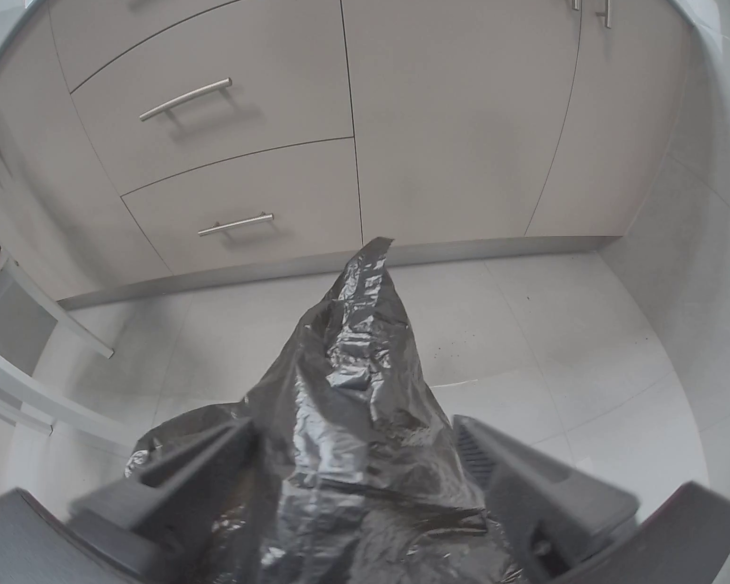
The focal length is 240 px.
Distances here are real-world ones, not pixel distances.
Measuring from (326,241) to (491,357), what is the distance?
398 millimetres

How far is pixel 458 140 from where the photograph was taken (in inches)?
13.54

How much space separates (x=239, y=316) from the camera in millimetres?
538

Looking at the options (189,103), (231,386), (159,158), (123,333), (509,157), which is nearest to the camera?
(189,103)

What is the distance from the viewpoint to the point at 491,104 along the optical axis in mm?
298

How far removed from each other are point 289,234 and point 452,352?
389 mm

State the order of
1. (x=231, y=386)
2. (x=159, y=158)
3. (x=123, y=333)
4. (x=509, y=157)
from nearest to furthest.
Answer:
(x=159, y=158)
(x=509, y=157)
(x=231, y=386)
(x=123, y=333)

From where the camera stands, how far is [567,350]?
0.440 meters

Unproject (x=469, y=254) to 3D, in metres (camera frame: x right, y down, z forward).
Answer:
(0.275, -0.098, 0.614)

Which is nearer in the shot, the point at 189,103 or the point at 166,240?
the point at 189,103

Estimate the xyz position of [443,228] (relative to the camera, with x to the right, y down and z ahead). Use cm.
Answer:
(16.0, -12.8, 47.7)

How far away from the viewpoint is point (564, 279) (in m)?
0.572

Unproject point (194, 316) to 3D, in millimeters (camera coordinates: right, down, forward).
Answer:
(-440, 62, 542)

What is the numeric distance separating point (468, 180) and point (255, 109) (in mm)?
362

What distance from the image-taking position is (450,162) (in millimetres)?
372

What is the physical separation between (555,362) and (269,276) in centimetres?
69.3

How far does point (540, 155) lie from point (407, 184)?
0.855 ft

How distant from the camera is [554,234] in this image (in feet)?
1.666

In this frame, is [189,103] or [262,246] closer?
[189,103]

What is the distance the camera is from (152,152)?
279mm

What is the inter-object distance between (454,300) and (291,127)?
0.466 m

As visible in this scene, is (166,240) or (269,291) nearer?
(166,240)

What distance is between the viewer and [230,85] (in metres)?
0.228
